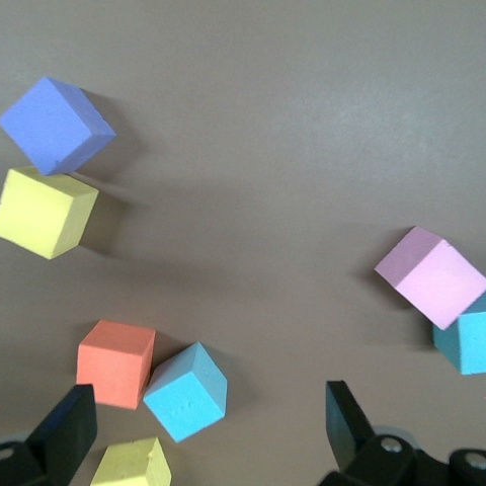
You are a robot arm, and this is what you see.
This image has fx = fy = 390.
Reading the image line by line, starting at the top like a page of text, which of the yellow foam cube located at (x=45, y=210) or the orange block located at (x=114, y=354) comes earlier? the yellow foam cube
If the gripper were lined up over the purple block located at (x=424, y=268) but meant to reach the orange block located at (x=114, y=354), which way should it shift in the image, left or right? left
A person facing toward the camera: which side of the purple block located at (x=424, y=268) is the yellow foam cube located at (x=45, y=210) on for them, left or right? right
Nudging the orange block located at (x=114, y=354) so it sits further from the image's vertical centre line means moving it which way, right or left? left
Suppose the image is cut down the middle and the two halves trade places. Would the blue block located at (x=54, y=122) then sit in the right-hand half? yes
If this photo were placed immediately to the right of another photo, would the yellow foam cube located at (x=45, y=210) be closer to the join than to this photo's outer edge? yes
